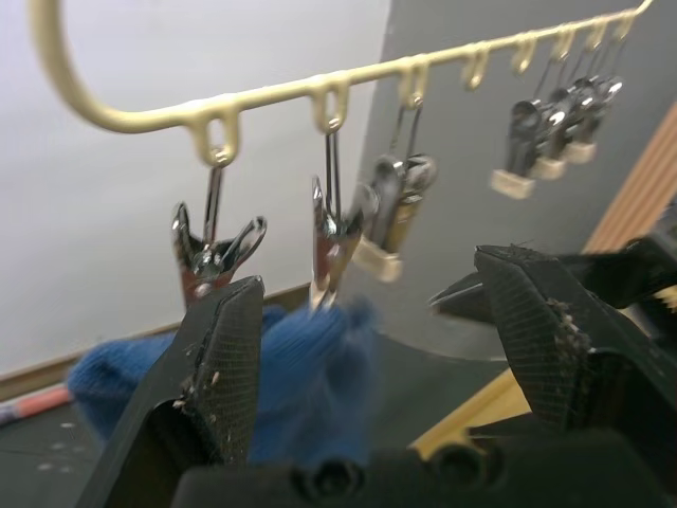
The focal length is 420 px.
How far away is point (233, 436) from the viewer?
0.074 m

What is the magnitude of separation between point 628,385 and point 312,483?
49mm

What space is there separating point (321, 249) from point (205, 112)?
0.063 meters

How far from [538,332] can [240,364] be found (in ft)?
0.187

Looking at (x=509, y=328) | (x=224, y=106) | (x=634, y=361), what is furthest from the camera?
(x=224, y=106)

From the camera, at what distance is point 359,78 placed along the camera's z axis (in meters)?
0.162

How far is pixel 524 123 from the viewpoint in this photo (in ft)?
0.710

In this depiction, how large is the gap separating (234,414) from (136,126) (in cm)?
9.5

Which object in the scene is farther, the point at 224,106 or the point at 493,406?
the point at 493,406

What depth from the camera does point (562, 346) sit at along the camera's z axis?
0.068m

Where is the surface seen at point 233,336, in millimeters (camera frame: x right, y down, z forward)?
(-21, 16, 82)

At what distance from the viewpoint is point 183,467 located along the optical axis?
0.068 m

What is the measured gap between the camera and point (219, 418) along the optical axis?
0.230 feet

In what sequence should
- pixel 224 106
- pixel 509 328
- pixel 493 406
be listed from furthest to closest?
pixel 493 406 > pixel 224 106 > pixel 509 328

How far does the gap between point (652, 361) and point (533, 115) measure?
182 millimetres

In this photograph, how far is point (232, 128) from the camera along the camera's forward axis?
5.43 inches

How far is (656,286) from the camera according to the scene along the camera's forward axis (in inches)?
6.11

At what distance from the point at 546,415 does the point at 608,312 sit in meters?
0.021

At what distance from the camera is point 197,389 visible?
6.5 cm

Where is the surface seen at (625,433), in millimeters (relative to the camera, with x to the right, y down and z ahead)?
(43, 27, 63)

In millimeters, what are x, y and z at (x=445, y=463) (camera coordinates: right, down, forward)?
(14, 28, 57)

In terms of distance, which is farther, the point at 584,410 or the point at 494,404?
the point at 494,404

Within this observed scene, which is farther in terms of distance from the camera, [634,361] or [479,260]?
[479,260]
